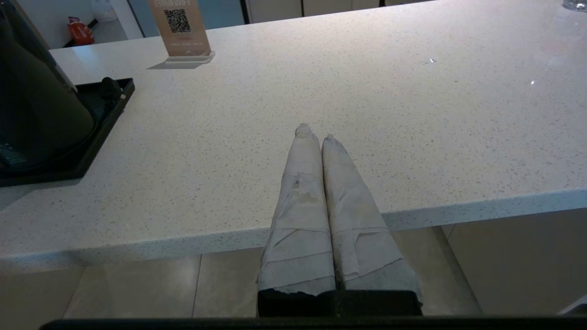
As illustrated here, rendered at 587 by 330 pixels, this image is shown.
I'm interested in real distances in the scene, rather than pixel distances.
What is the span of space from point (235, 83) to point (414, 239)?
100.7 cm

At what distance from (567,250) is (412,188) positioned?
23.94 inches

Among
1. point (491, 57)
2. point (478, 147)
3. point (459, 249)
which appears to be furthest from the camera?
point (459, 249)

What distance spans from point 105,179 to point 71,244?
0.09 meters

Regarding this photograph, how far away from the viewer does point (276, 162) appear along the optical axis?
37.8 cm

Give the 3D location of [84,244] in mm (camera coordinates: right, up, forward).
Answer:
(-227, -87, 318)

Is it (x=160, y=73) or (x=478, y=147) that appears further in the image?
(x=160, y=73)

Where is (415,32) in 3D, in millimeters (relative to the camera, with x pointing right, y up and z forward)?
(245, 271, 603)

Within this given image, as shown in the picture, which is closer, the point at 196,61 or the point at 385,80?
the point at 385,80

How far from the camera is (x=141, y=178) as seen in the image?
14.94 inches

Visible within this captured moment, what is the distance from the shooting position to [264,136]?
1.365 feet

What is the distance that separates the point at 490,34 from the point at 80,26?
12.435ft

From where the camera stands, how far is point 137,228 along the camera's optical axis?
0.33 m

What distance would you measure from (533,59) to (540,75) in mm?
54

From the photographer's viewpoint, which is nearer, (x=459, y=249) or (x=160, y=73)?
(x=160, y=73)

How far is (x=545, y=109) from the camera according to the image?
40.0 centimetres

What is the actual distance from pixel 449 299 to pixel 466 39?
88.4 cm

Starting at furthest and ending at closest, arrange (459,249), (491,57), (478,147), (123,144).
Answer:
(459,249), (491,57), (123,144), (478,147)

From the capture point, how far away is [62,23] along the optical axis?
3046 mm

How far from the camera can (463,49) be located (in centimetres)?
53.5

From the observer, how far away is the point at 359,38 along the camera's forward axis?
1.995ft

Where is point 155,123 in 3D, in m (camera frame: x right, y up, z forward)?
(-0.218, 0.065, 0.464)

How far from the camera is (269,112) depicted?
0.45m
